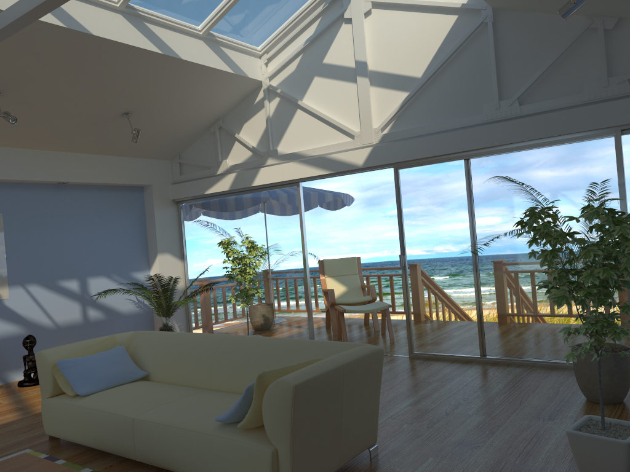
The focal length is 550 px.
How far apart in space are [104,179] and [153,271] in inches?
55.8

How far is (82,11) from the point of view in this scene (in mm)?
4744

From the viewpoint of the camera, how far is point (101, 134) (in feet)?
20.9

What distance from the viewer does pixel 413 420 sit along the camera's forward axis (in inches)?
147

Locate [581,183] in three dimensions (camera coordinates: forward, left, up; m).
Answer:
(4.59, -2.24, 0.44)

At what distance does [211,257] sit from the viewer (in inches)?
290

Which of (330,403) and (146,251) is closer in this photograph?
(330,403)

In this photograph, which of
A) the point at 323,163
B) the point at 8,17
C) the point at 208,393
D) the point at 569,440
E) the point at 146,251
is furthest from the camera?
the point at 146,251

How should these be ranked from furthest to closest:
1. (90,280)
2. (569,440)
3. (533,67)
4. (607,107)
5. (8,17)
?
(90,280) → (533,67) → (607,107) → (569,440) → (8,17)

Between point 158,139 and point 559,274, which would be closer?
point 559,274

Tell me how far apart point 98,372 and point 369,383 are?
199cm

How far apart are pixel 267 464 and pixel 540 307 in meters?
3.19

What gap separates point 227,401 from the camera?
10.8 feet

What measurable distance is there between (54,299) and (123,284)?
0.78m

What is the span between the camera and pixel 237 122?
22.8 feet

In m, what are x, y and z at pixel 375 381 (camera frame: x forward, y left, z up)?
(3.17, -0.35, -0.84)

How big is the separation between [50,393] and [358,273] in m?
4.86

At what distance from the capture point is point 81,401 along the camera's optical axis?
11.9 feet

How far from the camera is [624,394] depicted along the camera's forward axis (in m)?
3.70

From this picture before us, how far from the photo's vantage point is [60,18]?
4.58m

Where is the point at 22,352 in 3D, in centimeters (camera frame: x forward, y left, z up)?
(608, 326, -130)

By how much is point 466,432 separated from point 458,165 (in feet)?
8.68

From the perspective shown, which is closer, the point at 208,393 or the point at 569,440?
the point at 569,440
